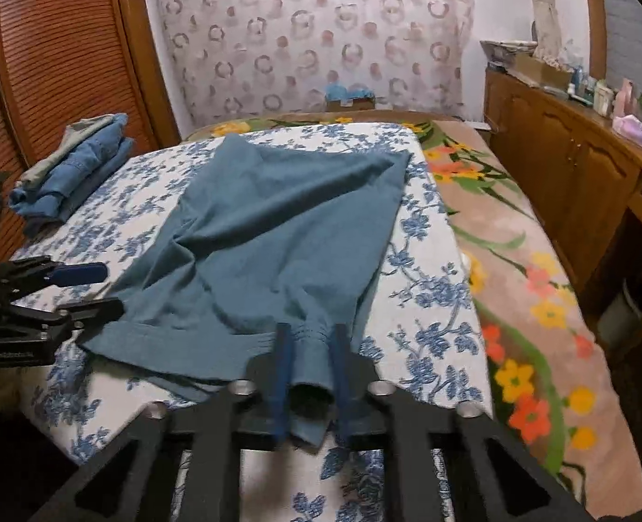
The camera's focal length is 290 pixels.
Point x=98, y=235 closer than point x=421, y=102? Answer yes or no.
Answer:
yes
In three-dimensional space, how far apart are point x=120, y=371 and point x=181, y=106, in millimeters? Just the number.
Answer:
2406
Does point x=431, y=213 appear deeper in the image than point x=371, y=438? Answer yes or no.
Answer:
yes
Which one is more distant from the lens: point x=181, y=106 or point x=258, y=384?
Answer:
point x=181, y=106
